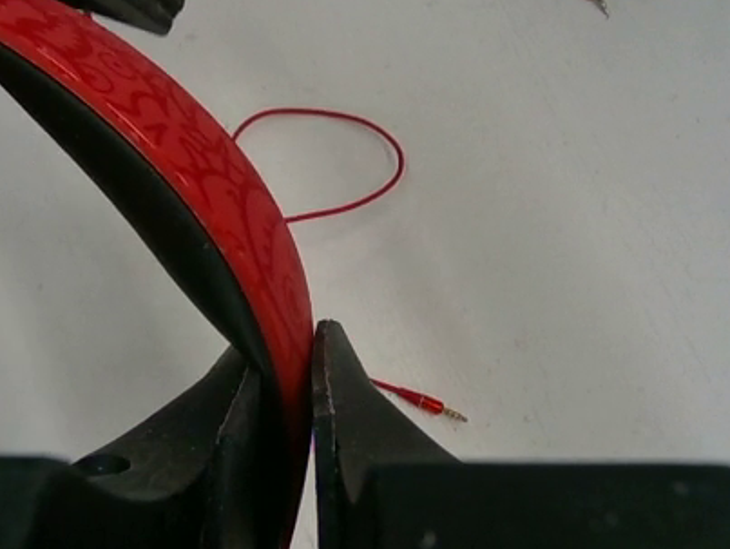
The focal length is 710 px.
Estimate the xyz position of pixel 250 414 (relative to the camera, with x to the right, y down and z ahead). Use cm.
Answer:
(-1.7, 2.1, 10.7)

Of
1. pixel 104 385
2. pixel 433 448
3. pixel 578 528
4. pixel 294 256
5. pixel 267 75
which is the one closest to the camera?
pixel 578 528

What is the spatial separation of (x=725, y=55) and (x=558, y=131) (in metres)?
0.120

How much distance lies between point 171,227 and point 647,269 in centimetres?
35.7

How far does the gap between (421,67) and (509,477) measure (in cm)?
42.1

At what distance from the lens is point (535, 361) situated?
1.274ft

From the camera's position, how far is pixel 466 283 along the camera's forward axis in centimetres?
39.8

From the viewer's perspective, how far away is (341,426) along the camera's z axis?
0.098 metres

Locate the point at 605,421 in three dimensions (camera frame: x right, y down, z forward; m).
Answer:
(0.127, 0.077, 0.382)

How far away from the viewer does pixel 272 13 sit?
17.21 inches

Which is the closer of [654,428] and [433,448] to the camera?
[433,448]

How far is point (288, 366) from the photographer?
112 millimetres

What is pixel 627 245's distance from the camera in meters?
0.408

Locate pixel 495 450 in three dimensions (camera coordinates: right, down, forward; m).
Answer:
(0.067, 0.091, 0.375)

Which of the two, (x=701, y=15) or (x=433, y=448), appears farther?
(x=701, y=15)

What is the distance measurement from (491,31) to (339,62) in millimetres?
97

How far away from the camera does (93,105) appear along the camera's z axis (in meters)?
0.095

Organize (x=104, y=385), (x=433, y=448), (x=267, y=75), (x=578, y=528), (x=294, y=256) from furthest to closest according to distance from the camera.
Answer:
(x=267, y=75), (x=104, y=385), (x=294, y=256), (x=433, y=448), (x=578, y=528)

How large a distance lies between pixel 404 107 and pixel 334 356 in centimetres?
31.7

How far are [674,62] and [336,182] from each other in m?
0.223

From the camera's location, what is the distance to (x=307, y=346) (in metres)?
0.119

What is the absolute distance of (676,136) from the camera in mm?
427

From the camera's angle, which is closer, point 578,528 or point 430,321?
point 578,528
